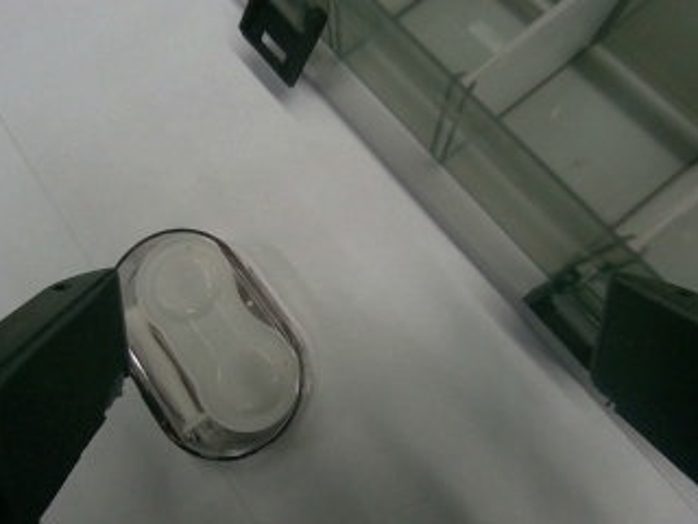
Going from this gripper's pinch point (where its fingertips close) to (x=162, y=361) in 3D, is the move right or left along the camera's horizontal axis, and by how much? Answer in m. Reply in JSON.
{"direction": "left", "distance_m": 0.049}

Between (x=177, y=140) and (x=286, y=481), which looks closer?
(x=286, y=481)

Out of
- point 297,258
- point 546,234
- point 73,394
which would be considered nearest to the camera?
point 73,394

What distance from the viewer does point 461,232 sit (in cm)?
14.2

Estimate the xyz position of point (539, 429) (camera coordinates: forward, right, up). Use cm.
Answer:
(12.9, 5.0, -4.4)

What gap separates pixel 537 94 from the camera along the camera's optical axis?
14.9cm

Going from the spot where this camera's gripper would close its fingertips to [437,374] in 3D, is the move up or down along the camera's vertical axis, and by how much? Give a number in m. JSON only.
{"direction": "down", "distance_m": 0.025}

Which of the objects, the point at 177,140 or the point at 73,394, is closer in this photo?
the point at 73,394

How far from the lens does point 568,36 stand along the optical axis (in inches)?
5.06

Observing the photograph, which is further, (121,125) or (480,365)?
(121,125)

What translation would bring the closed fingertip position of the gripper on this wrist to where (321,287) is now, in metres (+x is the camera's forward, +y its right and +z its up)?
(0.027, -0.008, -0.001)

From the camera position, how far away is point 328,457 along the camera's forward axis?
12.9 cm

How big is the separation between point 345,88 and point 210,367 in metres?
0.096

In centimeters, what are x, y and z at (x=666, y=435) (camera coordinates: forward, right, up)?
(8.0, 5.1, -2.8)

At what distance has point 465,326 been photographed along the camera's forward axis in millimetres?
136

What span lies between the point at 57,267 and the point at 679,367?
0.521 feet

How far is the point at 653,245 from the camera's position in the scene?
139 millimetres

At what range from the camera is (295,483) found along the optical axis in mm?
128

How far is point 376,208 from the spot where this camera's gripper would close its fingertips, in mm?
40

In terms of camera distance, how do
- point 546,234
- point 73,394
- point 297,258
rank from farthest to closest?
point 297,258 → point 546,234 → point 73,394

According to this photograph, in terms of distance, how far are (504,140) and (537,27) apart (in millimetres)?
27

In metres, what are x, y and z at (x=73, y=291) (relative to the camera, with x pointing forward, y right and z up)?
(0.076, -0.046, -0.005)

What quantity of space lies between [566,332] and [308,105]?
0.101 m

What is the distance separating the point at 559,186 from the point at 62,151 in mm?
151

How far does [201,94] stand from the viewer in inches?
6.14

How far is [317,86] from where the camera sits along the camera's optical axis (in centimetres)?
15.5

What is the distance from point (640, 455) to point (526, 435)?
0.093 ft
